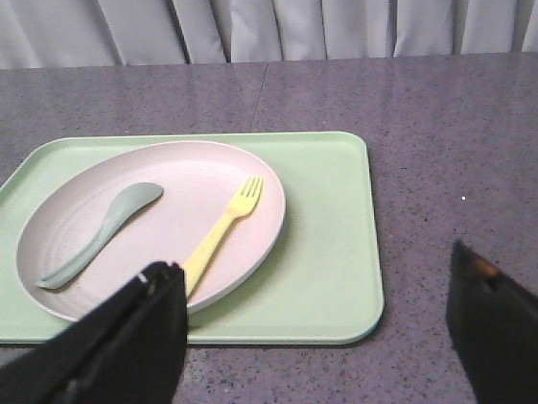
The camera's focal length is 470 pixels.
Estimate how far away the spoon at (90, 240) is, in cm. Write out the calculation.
Real size ≈ 13.6 cm
Opposite edges: (42, 288), (150, 183)
Size in the image = √((150 - 42)² + (288 - 183)²) = 151 px
Distance = focal length · real size / size in the image = 470 · 13.6 / 151 = 42.3 cm
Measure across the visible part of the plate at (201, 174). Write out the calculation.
Real size ≈ 21.9 cm
Opposite edges: (20, 237), (282, 220)
Size in the image = √((282 - 20)² + (237 - 220)²) = 263 px
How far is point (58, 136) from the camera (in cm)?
59.1
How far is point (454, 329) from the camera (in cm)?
11.1
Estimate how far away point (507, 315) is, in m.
0.085
